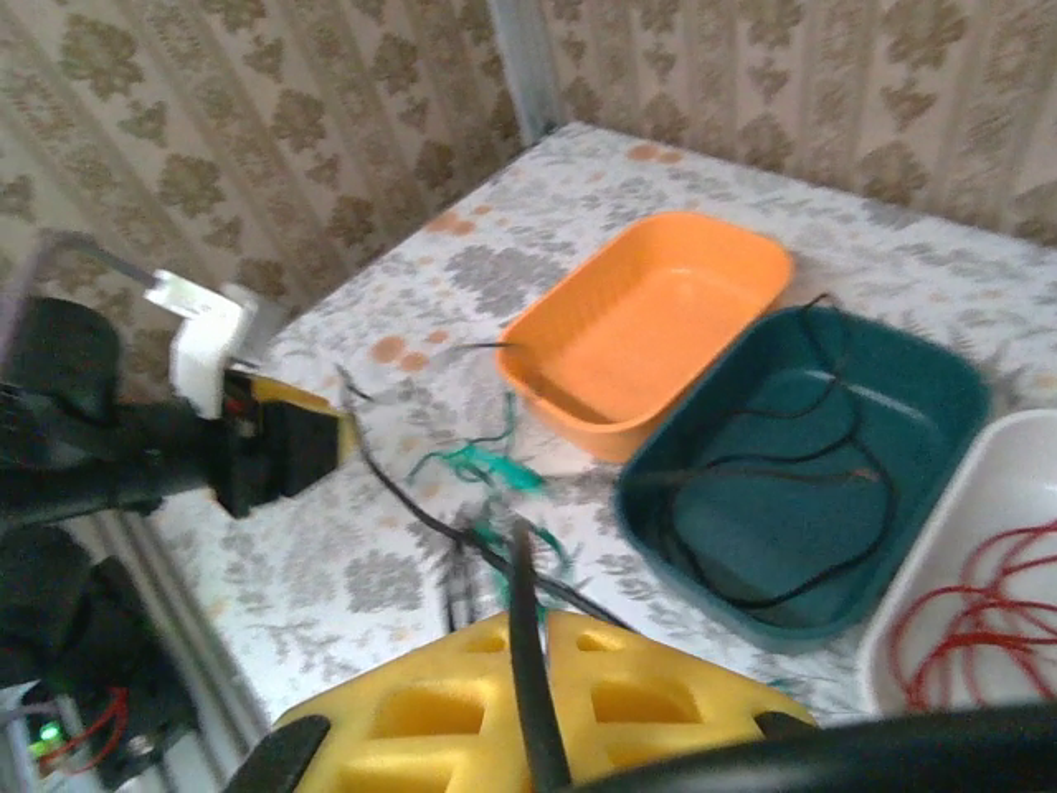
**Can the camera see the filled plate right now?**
no

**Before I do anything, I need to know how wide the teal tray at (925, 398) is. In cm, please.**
about 16.3 cm

